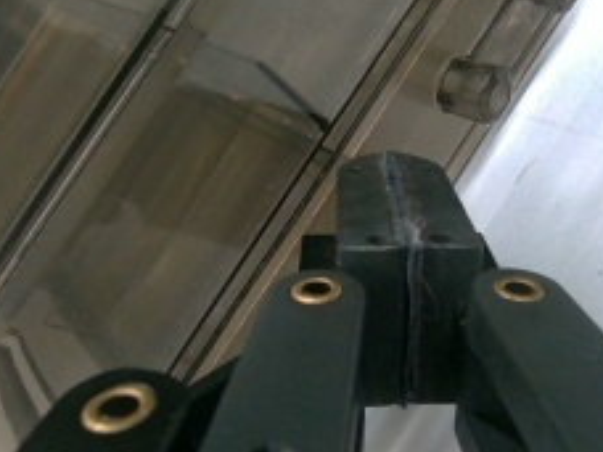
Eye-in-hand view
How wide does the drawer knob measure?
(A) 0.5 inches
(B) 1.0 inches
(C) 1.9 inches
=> (A)
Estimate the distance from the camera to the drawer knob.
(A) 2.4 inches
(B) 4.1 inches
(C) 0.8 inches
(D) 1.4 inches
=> (B)
